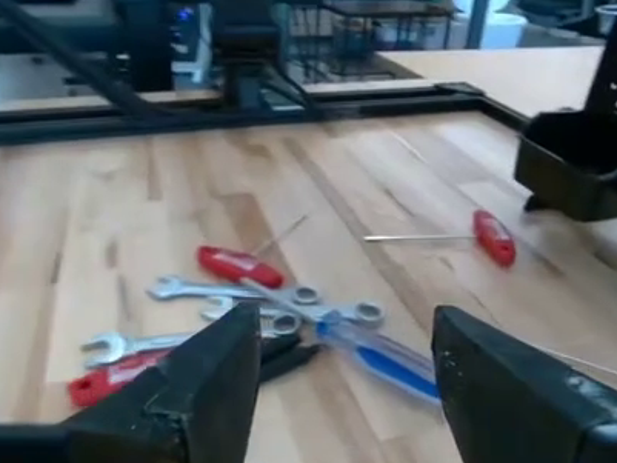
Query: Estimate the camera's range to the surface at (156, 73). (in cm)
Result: 94.2 centimetres.
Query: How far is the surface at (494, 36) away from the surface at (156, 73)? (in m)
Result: 2.543 metres.
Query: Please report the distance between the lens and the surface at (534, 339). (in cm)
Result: 34.4 centimetres.
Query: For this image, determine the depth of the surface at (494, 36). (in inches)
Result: 114.9 inches.
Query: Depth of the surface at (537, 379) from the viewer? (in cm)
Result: 7.0 centimetres.
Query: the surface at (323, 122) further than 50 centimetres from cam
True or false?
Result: True.
